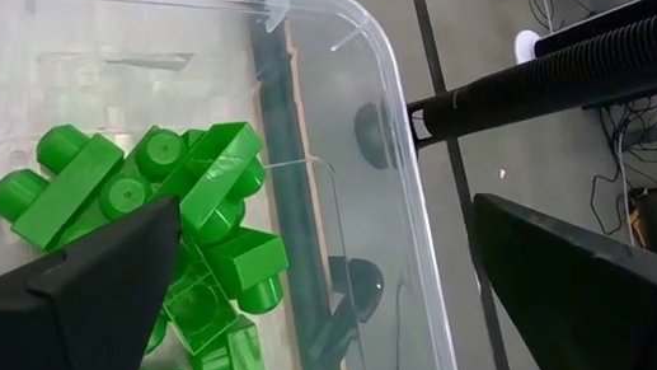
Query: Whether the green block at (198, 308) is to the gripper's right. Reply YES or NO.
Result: NO.
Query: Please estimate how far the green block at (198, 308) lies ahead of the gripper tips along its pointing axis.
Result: Roughly 8.6 centimeters.
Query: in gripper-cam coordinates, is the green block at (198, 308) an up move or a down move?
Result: Down.
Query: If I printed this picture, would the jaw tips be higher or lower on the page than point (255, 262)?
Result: Higher.
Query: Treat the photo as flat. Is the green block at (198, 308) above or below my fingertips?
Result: Below.
